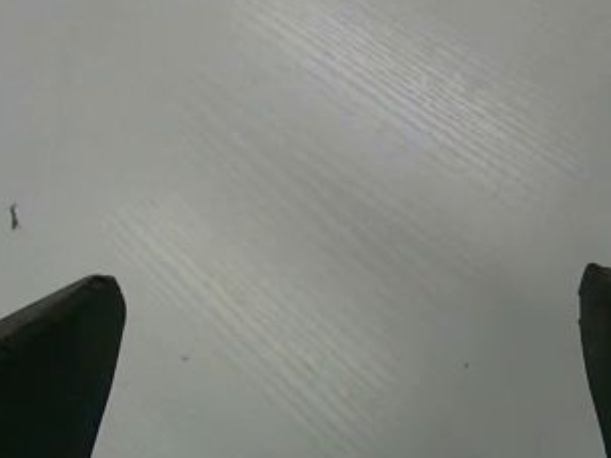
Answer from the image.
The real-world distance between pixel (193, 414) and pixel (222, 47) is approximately 0.159 m.
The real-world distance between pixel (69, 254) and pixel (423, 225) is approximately 0.167 m.
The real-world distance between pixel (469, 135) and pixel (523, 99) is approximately 0.025 m.
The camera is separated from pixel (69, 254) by 0.375 m.
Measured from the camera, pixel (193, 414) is 0.342 m away.
